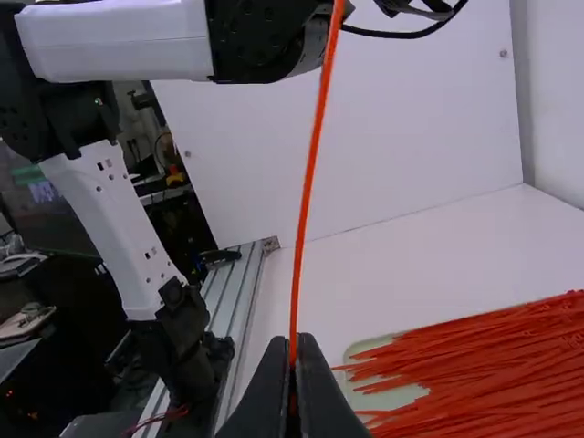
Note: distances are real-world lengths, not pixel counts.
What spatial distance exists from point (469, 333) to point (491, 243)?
0.26 meters

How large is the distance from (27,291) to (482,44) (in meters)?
1.84

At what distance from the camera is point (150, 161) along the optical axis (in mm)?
1853

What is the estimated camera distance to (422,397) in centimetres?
42.0

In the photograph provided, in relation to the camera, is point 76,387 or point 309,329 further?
point 76,387

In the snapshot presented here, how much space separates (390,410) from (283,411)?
0.42 m

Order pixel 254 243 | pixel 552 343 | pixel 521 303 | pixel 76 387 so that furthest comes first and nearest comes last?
1. pixel 76 387
2. pixel 254 243
3. pixel 521 303
4. pixel 552 343

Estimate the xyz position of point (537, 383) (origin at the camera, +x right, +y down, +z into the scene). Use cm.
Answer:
(26.8, 17.7, 38.9)

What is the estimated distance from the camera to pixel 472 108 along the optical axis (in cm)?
79.5

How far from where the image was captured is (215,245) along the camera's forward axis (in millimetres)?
974

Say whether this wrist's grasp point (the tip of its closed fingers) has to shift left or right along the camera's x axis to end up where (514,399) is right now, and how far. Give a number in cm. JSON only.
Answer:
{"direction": "right", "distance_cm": 23.6}

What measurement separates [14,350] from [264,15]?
5.251 feet

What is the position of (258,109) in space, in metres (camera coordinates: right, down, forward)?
(-0.077, -0.255, 0.804)

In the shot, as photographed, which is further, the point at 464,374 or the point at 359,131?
the point at 359,131

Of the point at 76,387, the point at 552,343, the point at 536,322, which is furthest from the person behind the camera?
the point at 76,387

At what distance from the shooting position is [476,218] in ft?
2.52

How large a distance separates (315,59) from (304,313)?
0.49 metres

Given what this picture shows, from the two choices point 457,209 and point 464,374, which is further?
point 457,209

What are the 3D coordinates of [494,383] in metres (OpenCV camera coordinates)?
(0.229, 0.183, 0.403)

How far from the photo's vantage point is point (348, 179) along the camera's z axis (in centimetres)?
85.9

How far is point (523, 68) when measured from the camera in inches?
30.06

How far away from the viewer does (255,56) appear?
8.48 inches

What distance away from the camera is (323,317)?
62.0cm

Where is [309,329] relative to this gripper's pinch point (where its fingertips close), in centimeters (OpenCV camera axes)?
(2.7, 14.4, 50.5)

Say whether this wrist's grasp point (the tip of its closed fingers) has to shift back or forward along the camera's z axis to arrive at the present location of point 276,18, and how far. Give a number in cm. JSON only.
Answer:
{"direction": "forward", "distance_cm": 10.6}

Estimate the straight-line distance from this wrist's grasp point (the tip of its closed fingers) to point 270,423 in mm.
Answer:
40

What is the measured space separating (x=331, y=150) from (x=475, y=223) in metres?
0.35
